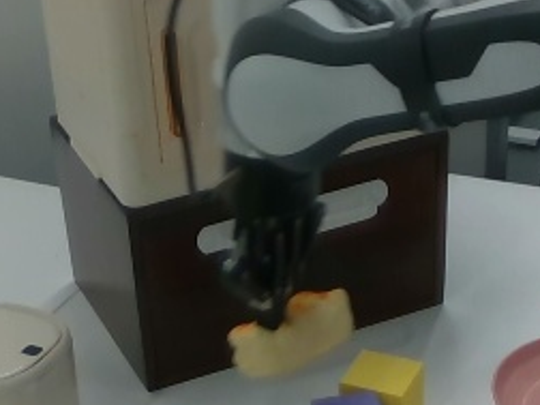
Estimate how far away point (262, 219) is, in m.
1.00
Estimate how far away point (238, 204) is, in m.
1.00
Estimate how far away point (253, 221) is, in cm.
99.6
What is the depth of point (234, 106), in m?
0.82
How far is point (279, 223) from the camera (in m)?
1.02
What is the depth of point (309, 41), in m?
0.78
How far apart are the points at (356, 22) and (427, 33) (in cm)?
8.0
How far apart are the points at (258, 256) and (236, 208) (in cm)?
4.4
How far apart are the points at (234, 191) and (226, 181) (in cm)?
1.4
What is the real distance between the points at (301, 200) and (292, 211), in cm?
1.0
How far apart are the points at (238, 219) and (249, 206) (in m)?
0.02
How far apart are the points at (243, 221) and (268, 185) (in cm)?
4.2
